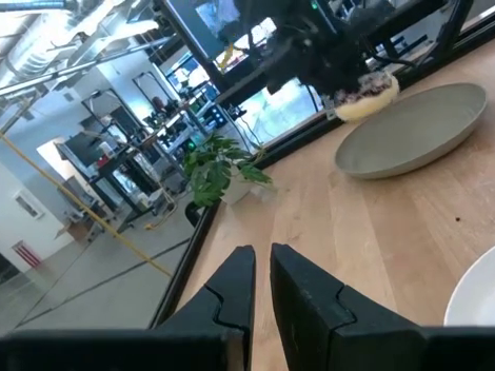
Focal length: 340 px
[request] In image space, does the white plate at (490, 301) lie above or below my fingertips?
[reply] Below.
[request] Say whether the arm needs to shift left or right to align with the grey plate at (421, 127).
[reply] Right.
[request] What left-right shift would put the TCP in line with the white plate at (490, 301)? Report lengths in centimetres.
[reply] Right by 16.3 centimeters.
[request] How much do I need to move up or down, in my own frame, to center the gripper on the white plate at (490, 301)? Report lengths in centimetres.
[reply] Down by 8.8 centimeters.
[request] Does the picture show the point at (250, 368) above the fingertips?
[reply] No.
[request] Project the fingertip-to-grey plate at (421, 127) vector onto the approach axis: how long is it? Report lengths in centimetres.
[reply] 35.6 centimeters.
